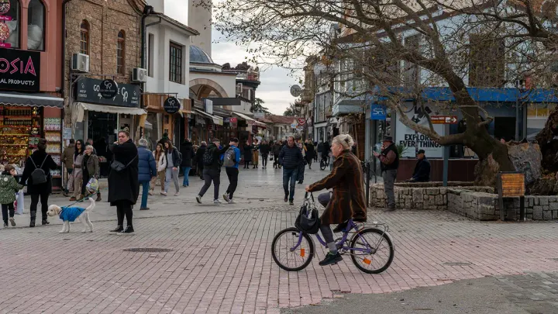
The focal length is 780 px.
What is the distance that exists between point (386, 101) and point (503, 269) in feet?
32.3

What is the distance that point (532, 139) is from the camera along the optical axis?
29.0 meters

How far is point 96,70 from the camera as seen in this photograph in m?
26.6

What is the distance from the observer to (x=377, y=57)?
59.8 ft

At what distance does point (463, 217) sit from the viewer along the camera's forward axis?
1650 centimetres

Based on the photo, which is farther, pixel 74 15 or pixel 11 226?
pixel 74 15

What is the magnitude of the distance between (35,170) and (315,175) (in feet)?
72.8

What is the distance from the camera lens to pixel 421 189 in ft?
59.6

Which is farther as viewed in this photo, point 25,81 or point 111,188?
point 25,81

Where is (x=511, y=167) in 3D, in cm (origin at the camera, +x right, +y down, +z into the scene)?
(535, 25, 1794)

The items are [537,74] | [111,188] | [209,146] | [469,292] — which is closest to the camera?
[469,292]

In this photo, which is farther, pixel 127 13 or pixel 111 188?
pixel 127 13

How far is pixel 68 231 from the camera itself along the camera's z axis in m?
13.5

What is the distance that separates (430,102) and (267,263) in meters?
12.2

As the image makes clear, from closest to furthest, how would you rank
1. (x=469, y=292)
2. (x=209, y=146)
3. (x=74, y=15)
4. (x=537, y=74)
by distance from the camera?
(x=469, y=292) → (x=537, y=74) → (x=209, y=146) → (x=74, y=15)

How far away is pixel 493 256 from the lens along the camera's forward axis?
35.3ft

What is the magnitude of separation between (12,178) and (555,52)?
37.6ft

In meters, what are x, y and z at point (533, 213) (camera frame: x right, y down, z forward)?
(5.09, 1.13, 15.60)

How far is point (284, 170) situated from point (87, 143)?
6100 mm

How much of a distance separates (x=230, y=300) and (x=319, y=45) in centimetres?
1075

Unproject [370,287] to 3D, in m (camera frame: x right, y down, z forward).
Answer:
(0.99, 1.40, 8.41)

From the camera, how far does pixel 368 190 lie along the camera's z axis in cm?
1856

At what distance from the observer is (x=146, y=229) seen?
1412 centimetres
